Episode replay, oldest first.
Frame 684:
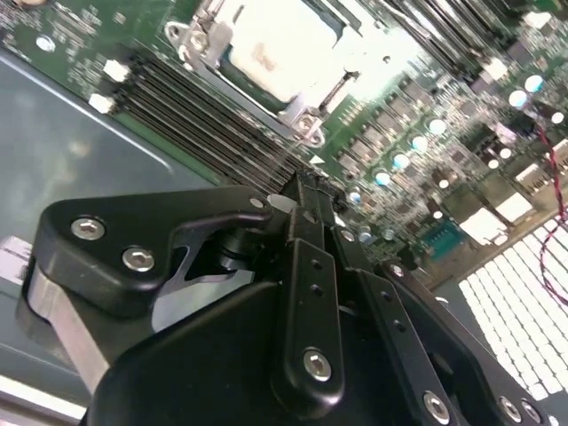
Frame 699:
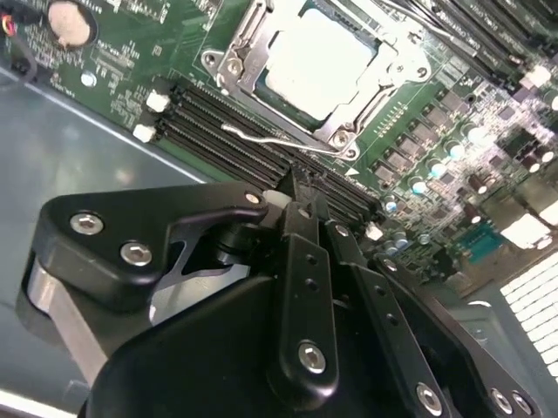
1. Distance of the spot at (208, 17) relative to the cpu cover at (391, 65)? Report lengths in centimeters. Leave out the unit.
9.3
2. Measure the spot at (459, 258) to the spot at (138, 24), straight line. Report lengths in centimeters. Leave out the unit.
24.1
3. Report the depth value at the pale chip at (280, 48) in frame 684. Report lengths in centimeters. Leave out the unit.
17.2
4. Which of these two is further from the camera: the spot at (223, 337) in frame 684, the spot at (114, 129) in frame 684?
spot at (114, 129) in frame 684
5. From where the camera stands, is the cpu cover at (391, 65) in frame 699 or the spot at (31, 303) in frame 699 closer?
spot at (31, 303) in frame 699
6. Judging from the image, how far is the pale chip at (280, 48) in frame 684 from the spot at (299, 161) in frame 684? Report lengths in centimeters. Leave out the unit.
6.5
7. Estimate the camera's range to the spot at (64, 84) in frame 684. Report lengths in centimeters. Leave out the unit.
19.4
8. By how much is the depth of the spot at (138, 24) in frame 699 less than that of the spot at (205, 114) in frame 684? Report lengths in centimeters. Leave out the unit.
2.7
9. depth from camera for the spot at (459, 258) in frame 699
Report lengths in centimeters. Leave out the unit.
23.6
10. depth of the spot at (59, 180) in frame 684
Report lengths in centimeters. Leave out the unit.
22.0
